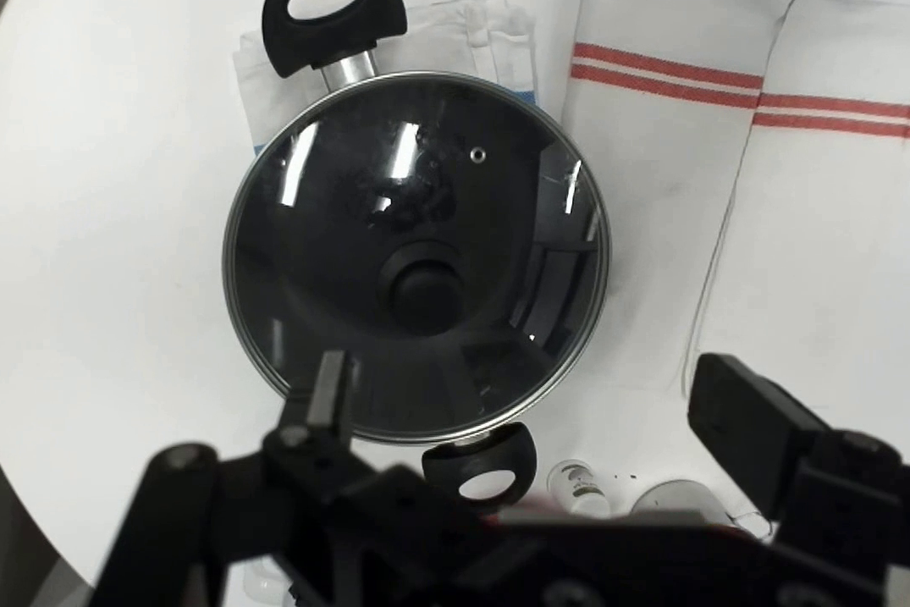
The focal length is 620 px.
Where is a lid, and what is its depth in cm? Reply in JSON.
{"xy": [419, 233], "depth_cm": 38.8}
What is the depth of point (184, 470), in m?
0.102
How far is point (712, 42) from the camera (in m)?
0.465
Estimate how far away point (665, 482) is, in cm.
60.1
